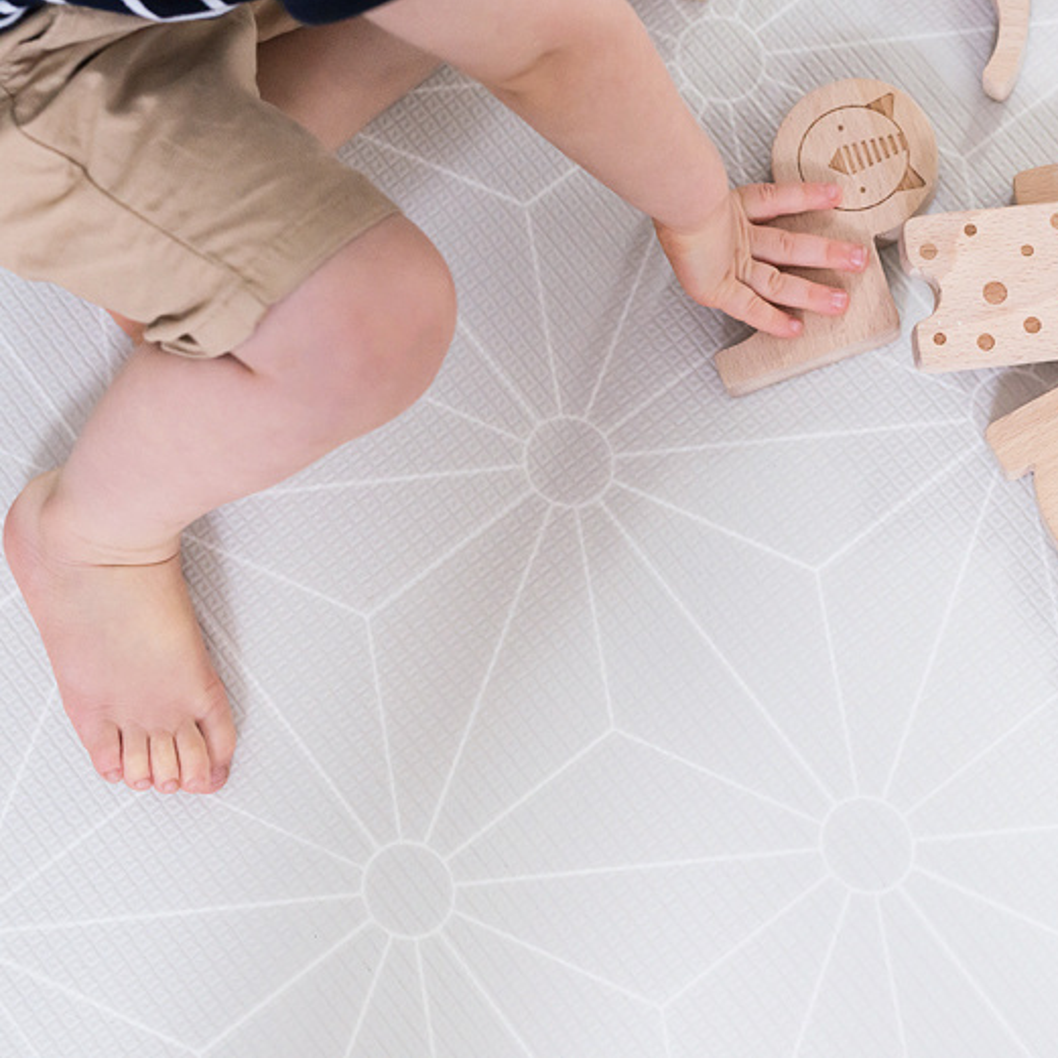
How big is the partially visible wooden toy at (866, 214) along its longest side in cm? Just the number.

13.5

